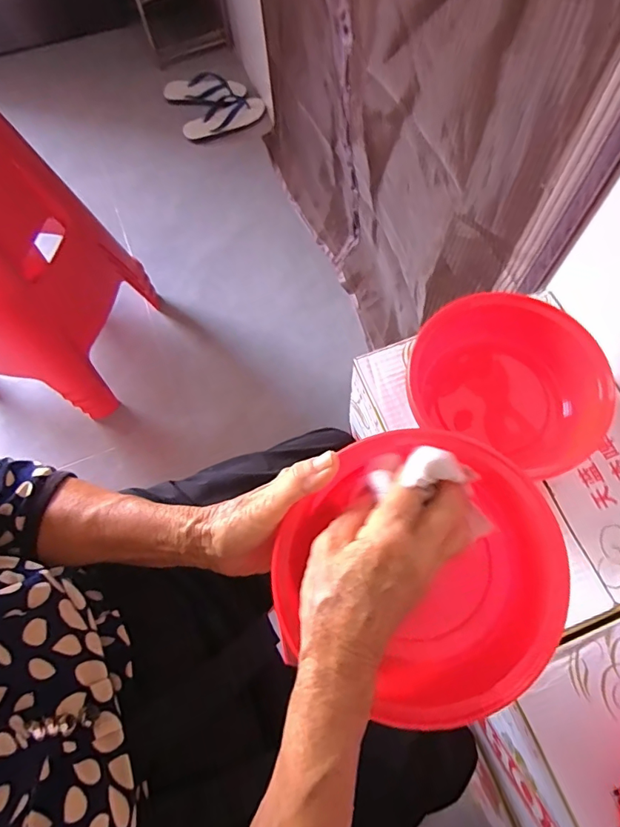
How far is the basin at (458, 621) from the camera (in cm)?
30.9
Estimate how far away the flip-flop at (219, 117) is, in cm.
149.9
